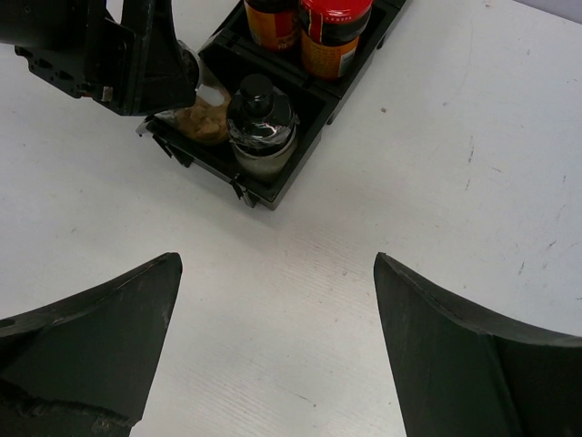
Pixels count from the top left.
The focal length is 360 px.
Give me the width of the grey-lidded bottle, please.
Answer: 6.6 centimeters.
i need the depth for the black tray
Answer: 33.7 centimeters.
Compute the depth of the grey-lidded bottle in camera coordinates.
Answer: 28.4 centimeters.
